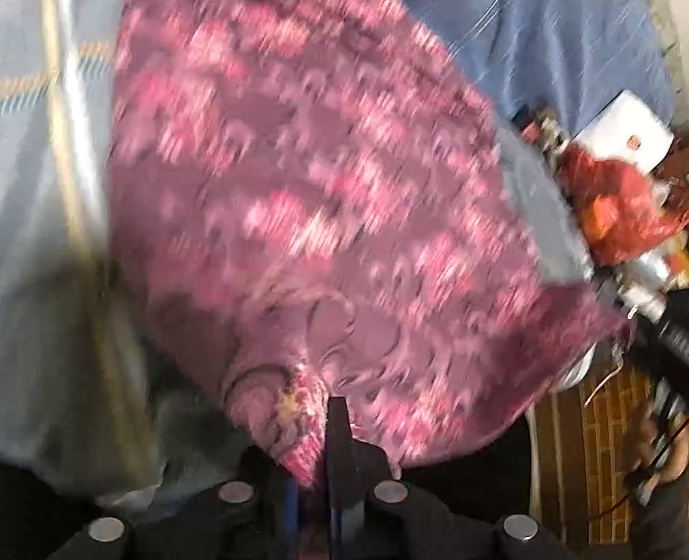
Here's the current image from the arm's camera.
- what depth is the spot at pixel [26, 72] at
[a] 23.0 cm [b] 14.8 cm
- b
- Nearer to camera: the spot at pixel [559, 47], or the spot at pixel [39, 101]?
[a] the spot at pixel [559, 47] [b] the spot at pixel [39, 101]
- b
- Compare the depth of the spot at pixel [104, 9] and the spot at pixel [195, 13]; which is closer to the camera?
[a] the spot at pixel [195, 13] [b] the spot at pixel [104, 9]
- b
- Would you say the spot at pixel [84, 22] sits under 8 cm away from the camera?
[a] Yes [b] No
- b
